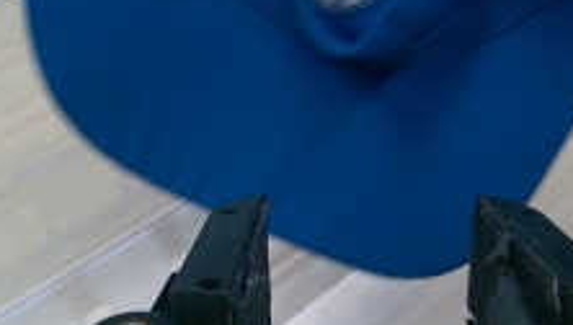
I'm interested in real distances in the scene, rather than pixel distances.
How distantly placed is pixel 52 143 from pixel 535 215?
328 mm

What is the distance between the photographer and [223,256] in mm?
83

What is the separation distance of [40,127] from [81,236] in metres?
0.126

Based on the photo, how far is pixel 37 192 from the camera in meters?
0.250

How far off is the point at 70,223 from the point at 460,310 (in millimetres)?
188

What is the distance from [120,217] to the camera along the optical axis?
28.7 cm

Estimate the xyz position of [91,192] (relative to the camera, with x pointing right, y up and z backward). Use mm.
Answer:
(-91, -14, -269)

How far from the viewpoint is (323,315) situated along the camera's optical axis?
0.257 metres

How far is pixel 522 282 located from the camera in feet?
0.273

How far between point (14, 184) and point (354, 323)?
6.29 inches

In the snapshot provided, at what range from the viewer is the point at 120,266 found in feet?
0.698

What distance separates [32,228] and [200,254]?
0.662 feet

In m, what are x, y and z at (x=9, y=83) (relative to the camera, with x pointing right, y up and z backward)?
(-0.193, 0.054, -0.411)

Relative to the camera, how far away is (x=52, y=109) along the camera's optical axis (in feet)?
1.265

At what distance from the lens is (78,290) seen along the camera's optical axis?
20.5 centimetres

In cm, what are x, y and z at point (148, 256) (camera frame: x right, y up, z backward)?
(-5.3, -3.7, -22.0)

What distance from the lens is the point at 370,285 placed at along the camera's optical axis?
268 mm
